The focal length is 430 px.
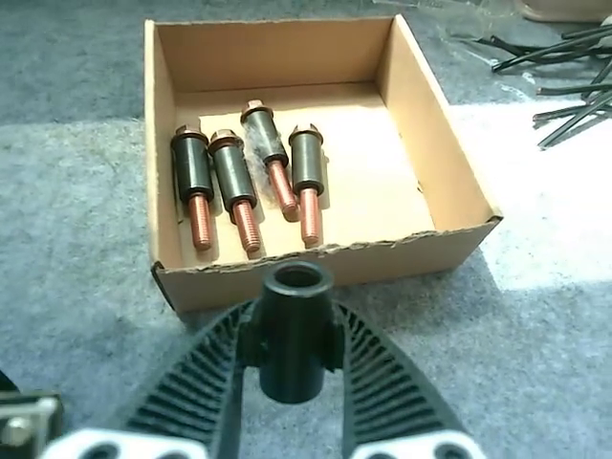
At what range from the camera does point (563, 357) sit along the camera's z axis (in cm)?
21.8

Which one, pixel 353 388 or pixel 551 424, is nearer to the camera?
pixel 353 388

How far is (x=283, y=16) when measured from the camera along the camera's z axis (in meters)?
0.342

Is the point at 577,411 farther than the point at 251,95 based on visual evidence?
No

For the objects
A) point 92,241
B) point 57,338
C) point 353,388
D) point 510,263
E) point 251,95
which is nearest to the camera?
point 353,388

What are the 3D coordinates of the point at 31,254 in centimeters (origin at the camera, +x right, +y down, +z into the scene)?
(-14.1, 1.2, 21.4)

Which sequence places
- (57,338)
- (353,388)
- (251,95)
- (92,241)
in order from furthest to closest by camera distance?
(251,95), (92,241), (57,338), (353,388)

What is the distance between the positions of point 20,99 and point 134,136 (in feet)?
0.251

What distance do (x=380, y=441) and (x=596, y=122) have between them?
1.086 feet

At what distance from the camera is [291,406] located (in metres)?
0.191

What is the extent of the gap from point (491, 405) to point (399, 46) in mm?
208

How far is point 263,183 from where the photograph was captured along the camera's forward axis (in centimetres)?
25.0

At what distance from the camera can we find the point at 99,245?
22.1 cm

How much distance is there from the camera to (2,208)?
225 millimetres

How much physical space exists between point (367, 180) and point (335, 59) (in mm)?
88

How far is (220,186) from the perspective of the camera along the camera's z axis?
0.233m

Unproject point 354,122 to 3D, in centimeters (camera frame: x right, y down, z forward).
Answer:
(2.5, -7.1, 28.6)

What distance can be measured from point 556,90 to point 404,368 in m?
0.311

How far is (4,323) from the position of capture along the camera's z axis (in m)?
0.195

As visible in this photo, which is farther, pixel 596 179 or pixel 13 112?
pixel 596 179

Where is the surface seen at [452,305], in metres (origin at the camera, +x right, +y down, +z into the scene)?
(0.071, 0.040, 0.226)

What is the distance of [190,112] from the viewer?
0.274 meters

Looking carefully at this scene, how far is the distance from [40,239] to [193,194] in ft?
0.259
